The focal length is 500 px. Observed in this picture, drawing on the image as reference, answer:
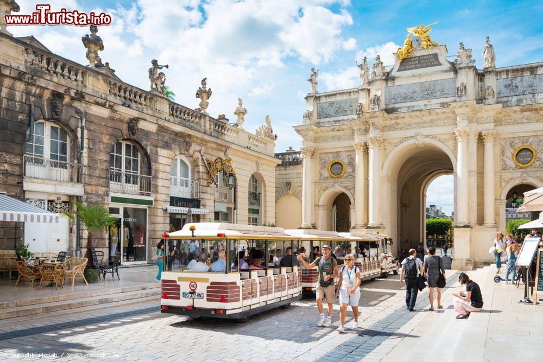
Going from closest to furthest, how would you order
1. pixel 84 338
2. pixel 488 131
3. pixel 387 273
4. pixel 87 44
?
pixel 84 338 → pixel 87 44 → pixel 387 273 → pixel 488 131

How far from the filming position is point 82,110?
1825cm

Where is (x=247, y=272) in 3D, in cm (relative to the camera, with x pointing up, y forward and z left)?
(-198, 1078, 52)

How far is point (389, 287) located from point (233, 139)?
531 inches

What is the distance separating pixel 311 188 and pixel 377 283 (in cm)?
1593

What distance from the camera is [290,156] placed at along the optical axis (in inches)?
1577

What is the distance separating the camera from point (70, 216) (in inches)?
592

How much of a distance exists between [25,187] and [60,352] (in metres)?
9.87

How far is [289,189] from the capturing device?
3884 centimetres

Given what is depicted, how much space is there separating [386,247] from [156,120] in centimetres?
1201

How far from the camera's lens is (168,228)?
22406 mm

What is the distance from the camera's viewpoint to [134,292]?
13711 mm

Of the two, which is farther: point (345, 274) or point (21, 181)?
point (21, 181)

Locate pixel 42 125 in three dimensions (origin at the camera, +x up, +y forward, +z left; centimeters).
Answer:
(193, 1717, 790)

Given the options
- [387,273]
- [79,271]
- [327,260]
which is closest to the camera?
[327,260]

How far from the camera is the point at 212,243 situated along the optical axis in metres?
10.3

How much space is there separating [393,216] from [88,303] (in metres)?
25.7

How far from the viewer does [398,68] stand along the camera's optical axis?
105ft

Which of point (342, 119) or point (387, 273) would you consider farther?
point (342, 119)

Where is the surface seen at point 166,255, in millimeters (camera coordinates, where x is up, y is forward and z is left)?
(-1606, 10656, 2240)

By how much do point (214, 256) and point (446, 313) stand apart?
18.6 feet

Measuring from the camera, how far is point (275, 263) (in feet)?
40.2

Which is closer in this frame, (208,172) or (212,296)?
(212,296)
